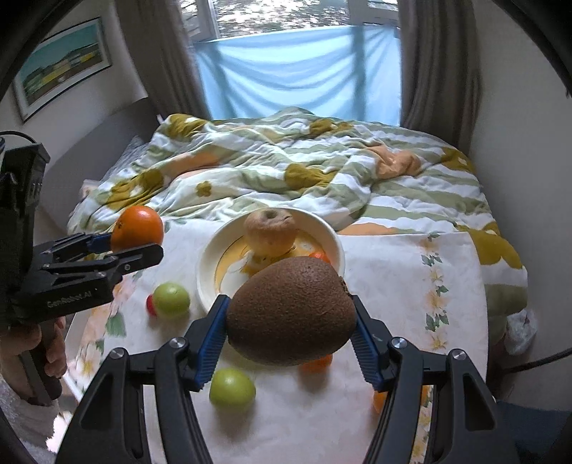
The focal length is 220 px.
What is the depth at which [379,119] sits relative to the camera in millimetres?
1168

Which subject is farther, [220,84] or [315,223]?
[220,84]

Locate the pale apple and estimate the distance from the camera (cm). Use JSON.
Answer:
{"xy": [271, 227], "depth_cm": 27.1}

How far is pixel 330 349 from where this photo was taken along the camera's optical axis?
0.087 meters

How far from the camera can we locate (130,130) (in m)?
1.066

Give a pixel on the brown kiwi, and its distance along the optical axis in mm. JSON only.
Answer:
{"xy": [291, 311], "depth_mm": 86}

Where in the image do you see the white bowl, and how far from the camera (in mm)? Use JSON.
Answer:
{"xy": [211, 264], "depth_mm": 310}

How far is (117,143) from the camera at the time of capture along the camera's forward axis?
1000 mm

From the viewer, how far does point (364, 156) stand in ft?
2.288

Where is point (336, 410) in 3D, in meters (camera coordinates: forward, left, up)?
(0.184, -0.054, -0.182)

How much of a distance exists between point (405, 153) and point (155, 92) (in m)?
1.623

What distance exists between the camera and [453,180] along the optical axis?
62.7 cm

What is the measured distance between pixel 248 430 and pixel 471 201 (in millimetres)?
852

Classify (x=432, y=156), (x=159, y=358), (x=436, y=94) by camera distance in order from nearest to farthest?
1. (x=159, y=358)
2. (x=432, y=156)
3. (x=436, y=94)

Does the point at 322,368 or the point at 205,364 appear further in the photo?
the point at 322,368

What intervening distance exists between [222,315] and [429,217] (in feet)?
2.042

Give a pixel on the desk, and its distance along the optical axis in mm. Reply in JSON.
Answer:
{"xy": [393, 286], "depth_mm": 268}

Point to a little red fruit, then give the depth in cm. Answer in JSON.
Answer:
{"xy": [150, 305], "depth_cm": 27.1}

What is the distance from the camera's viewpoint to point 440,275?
0.261 m

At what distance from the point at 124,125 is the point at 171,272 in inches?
55.38

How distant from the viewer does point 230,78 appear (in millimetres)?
1158

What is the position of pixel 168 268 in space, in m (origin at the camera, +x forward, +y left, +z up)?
(0.341, 0.204, -0.042)
